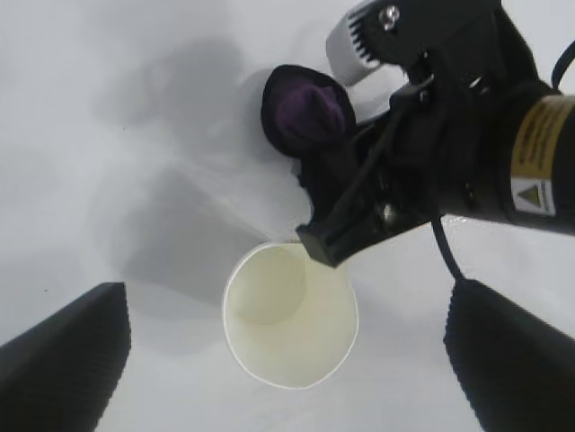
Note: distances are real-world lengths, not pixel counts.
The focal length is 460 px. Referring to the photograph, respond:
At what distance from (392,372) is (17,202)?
0.257 m

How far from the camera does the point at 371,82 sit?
0.986 feet

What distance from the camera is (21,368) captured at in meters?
0.079

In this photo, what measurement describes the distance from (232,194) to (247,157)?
2.5 centimetres

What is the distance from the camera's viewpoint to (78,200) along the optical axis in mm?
266

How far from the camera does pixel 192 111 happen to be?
27.7 cm

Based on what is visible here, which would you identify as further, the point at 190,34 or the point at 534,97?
the point at 190,34

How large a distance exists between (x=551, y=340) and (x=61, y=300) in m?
0.259

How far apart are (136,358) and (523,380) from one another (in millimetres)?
243

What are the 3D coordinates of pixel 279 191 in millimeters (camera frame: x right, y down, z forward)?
(-7, -9, 294)

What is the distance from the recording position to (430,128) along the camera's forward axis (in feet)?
0.610

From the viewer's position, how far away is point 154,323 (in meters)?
0.282

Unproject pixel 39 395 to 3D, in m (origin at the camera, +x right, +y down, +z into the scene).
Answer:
(-0.044, 0.034, 0.083)

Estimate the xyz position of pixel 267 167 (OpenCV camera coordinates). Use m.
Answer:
(-0.015, -0.023, 0.291)

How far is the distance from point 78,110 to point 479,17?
209 mm

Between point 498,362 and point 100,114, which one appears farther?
point 100,114

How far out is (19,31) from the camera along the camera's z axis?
0.249 meters

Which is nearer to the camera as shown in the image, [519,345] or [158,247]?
[519,345]

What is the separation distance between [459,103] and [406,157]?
30mm

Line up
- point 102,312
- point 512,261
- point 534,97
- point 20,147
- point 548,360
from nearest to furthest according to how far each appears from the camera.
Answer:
point 548,360 → point 102,312 → point 534,97 → point 20,147 → point 512,261

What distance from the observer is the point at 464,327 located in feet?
0.371

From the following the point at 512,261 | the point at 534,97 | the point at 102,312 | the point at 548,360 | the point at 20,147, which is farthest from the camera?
the point at 512,261

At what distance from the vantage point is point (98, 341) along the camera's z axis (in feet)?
0.343
